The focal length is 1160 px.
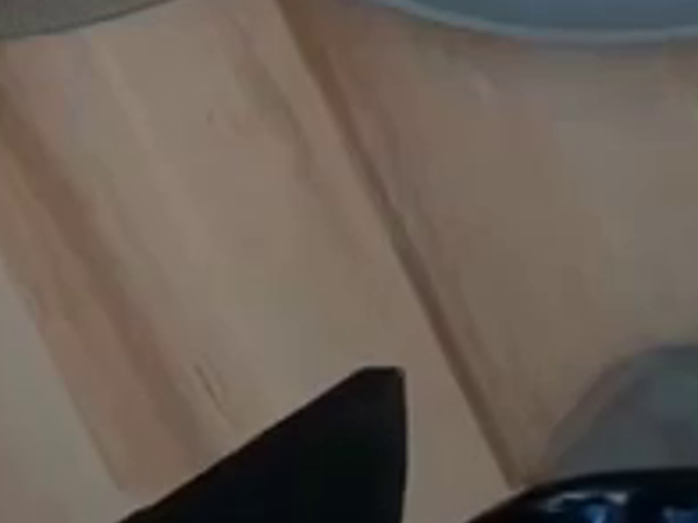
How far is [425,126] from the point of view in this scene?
0.267 metres

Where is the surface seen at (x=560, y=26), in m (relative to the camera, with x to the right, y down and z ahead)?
(0.045, -0.049, 0.238)

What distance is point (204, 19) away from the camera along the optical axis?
279 millimetres

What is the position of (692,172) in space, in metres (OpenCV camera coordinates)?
(0.077, -0.020, 0.250)

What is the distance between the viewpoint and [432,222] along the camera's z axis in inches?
10.60

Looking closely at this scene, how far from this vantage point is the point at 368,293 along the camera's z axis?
27.6 centimetres

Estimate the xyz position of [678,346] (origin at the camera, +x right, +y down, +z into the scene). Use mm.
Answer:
(76, 20, 256)

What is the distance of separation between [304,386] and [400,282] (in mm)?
35

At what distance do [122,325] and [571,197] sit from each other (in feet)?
0.376

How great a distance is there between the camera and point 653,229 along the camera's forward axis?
254 millimetres

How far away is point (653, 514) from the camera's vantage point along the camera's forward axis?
0.305ft

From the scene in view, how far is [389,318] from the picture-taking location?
27.6 centimetres

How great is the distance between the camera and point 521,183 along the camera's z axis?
0.859 ft

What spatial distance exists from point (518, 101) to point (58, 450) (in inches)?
5.69

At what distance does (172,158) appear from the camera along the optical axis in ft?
0.937
